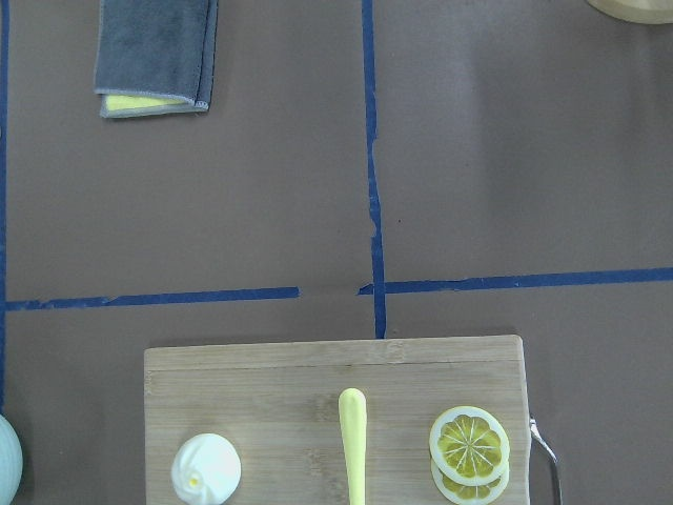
The estimated depth of the spot at pixel (119,187) from the camera is 19 in.
The spot at pixel (496,450) has a depth from the camera of 14 in.
In the real scene, the spot at pixel (119,187) and the spot at pixel (496,450) are separated by 16 in, point to point.
Relative to the camera, the spot at pixel (293,41) sits at a depth of 18 in.
In camera coordinates, the spot at pixel (550,323) has a depth of 15 in.
